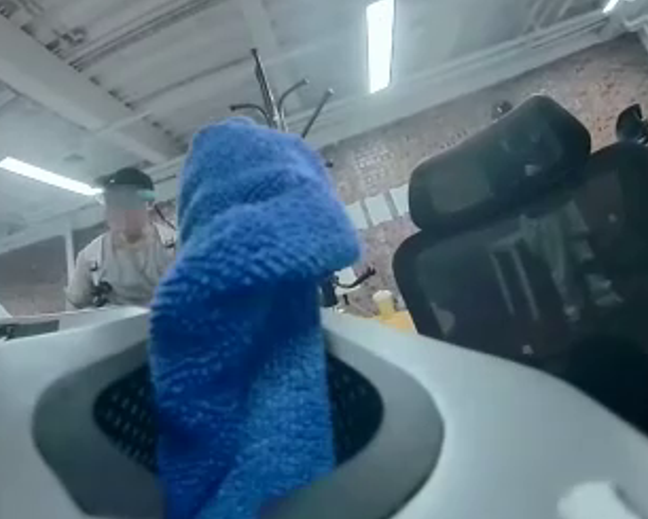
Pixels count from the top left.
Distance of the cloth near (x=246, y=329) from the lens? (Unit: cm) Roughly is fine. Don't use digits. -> Seven centimetres
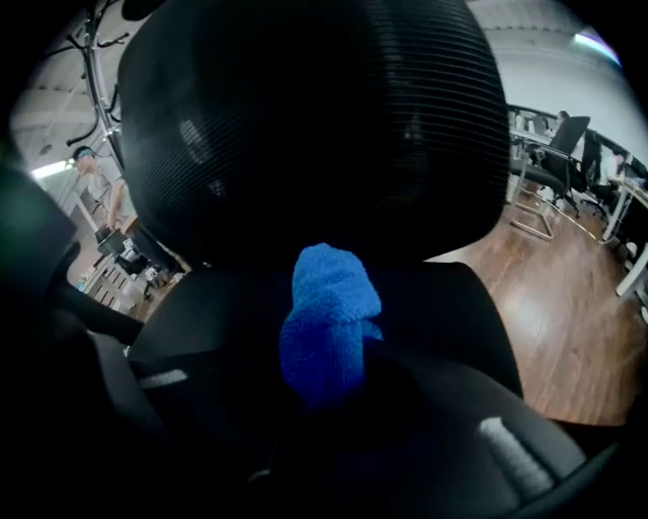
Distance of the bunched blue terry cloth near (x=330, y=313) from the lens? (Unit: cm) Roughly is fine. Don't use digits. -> Seven centimetres
